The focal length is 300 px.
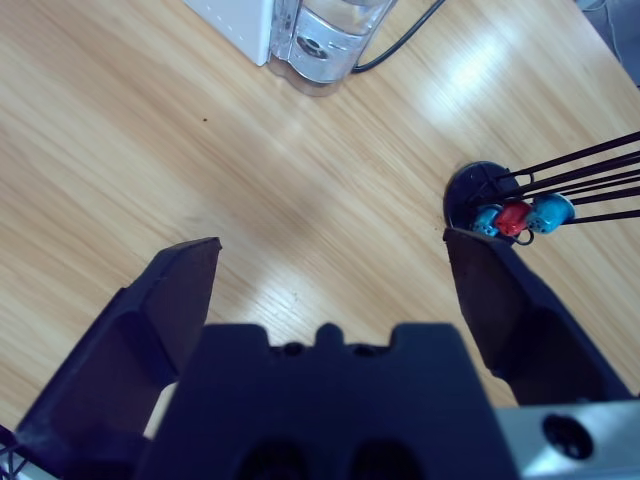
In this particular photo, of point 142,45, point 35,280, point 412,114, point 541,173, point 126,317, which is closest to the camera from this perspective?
point 126,317

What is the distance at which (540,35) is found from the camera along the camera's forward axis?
0.387m

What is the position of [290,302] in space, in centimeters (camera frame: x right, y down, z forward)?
(-3.7, 4.7, 29.0)

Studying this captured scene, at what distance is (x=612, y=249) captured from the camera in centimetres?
41.2

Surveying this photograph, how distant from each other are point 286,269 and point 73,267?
6.92 inches

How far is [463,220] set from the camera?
33.6cm

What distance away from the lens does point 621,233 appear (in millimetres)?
419

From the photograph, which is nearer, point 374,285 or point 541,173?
point 374,285

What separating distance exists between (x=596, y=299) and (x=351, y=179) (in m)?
0.383

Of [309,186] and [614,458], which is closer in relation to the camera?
[614,458]

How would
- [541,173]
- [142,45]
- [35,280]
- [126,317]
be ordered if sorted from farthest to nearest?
[541,173], [142,45], [35,280], [126,317]

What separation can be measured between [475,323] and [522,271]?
25 mm

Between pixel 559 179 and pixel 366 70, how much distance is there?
0.704ft

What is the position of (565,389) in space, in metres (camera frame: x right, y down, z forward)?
(0.053, 0.030, 0.065)

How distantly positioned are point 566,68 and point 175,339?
56.1cm

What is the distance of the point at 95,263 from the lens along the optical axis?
0.808ft

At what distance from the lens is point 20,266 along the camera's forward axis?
0.231 meters

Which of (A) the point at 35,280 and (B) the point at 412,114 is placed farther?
(B) the point at 412,114

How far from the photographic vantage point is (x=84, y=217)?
24.5 centimetres

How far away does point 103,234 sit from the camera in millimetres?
248

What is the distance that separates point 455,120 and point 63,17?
39.5 centimetres

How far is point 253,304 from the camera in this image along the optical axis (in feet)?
0.920

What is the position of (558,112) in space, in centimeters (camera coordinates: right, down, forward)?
(30.8, -19.0, 39.1)
